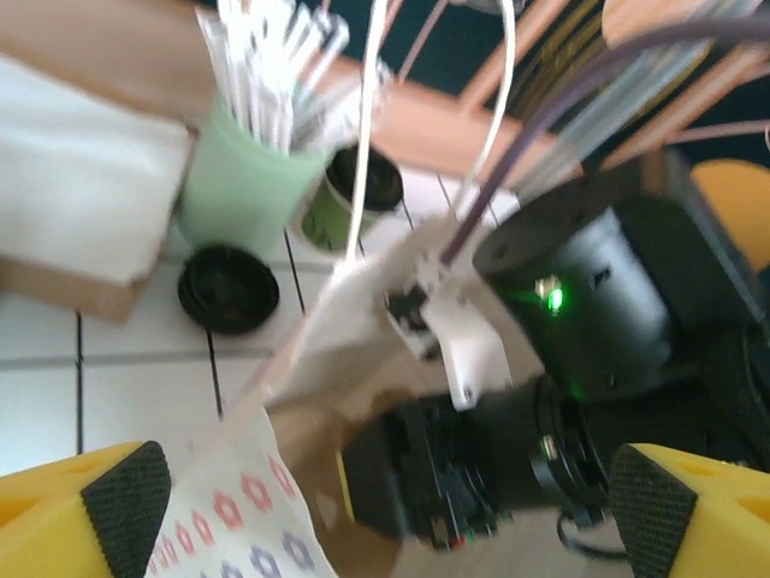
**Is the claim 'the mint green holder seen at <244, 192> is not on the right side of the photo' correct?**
Yes

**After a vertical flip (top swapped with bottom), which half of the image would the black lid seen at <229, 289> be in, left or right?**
Left

